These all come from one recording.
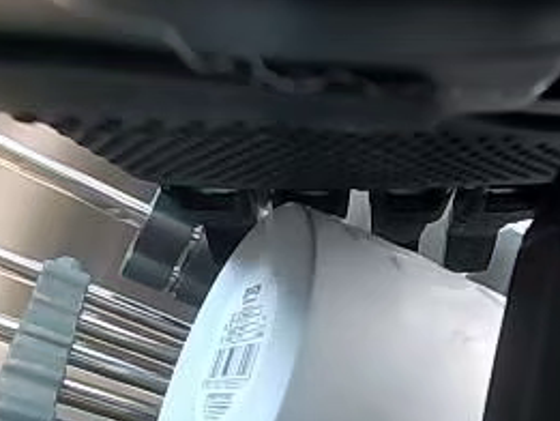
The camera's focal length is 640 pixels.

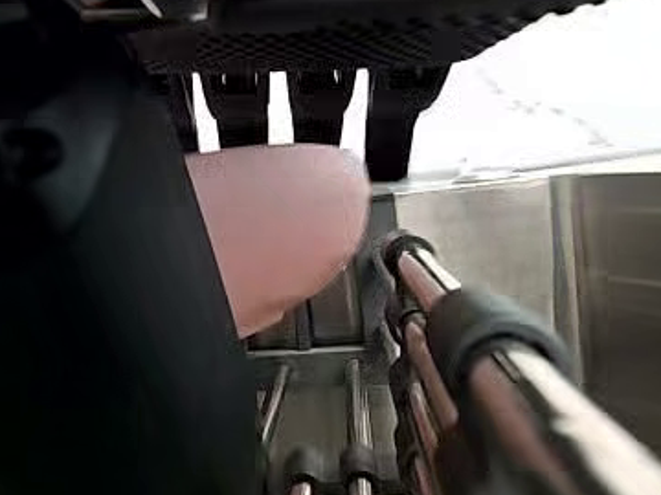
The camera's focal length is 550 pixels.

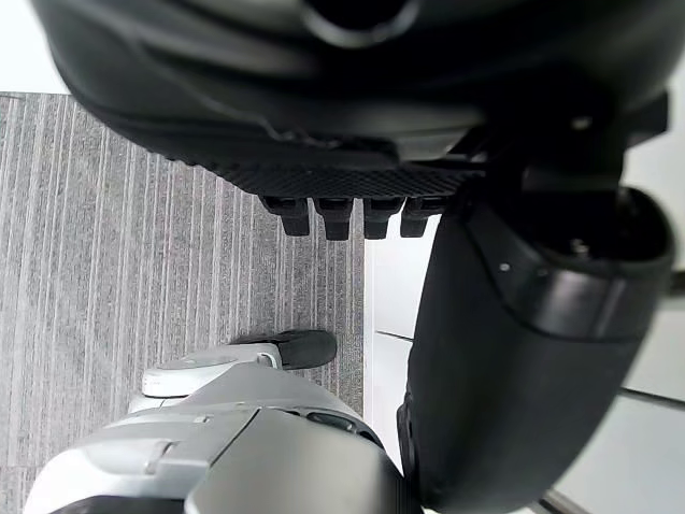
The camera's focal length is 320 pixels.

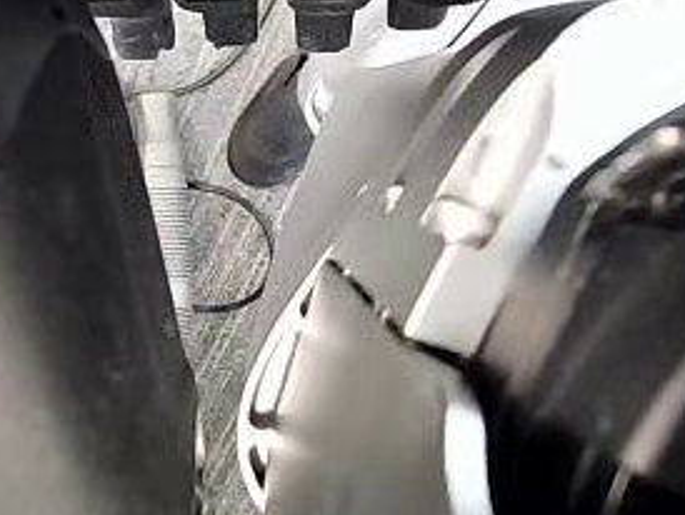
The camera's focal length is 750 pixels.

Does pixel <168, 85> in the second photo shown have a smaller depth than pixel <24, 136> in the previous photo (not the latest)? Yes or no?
Yes.
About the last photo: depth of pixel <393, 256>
Around 3.9 in.
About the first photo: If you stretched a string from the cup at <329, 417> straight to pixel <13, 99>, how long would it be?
Around 2.0 in.
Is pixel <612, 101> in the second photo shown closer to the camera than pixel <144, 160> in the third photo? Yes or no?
Yes.
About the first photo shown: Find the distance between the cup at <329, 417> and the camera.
Around 3.2 in.
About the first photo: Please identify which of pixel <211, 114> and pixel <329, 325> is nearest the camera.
Pixel <211, 114>.
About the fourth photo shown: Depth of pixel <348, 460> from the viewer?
Around 3.3 in.
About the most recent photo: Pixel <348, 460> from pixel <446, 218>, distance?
Around 1.2 in.
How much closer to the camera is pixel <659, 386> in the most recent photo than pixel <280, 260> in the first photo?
1.5 in.
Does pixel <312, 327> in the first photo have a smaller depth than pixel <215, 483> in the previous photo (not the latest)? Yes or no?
No.
